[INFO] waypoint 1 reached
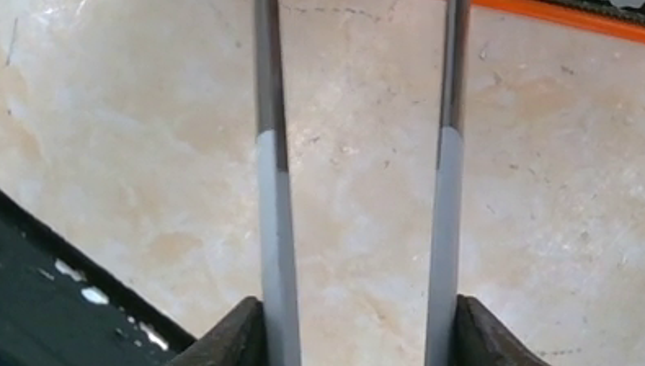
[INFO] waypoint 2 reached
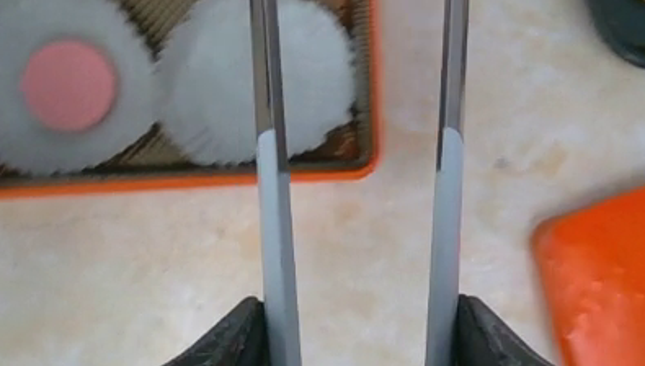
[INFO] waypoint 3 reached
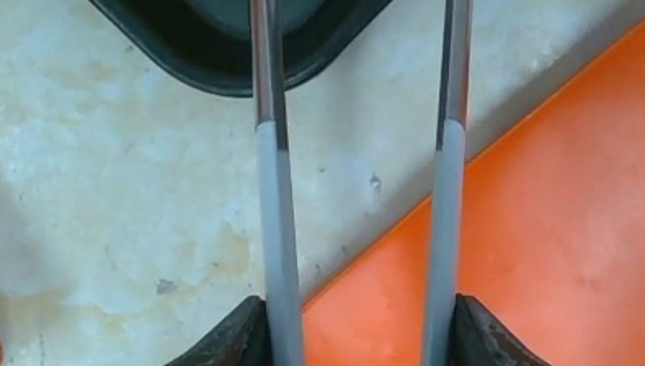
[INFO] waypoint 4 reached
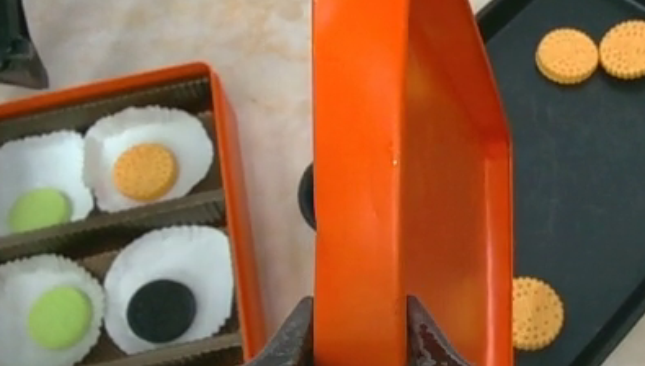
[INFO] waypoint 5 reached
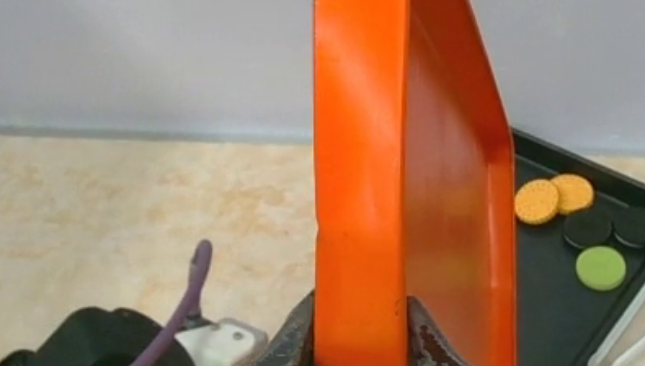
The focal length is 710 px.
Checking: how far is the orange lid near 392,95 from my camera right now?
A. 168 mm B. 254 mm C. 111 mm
C. 111 mm
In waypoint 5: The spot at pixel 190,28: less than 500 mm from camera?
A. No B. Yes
A. No
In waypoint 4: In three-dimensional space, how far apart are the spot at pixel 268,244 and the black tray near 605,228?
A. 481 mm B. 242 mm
B. 242 mm
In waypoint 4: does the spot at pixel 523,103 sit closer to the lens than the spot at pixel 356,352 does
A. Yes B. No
B. No
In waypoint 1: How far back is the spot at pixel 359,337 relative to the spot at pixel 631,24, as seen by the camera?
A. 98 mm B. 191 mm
A. 98 mm
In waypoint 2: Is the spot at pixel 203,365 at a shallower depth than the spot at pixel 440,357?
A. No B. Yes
B. Yes
